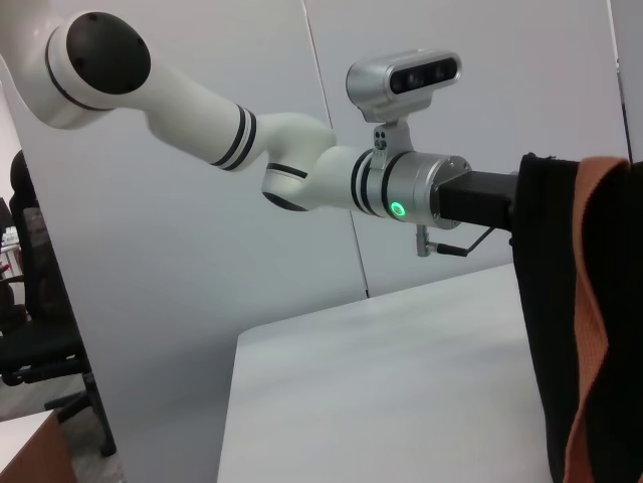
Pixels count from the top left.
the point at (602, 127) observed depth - 84.7cm
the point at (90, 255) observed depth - 81.0cm
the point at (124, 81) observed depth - 42.7cm
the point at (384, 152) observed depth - 47.6cm
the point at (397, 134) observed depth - 47.3cm
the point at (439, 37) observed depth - 80.7cm
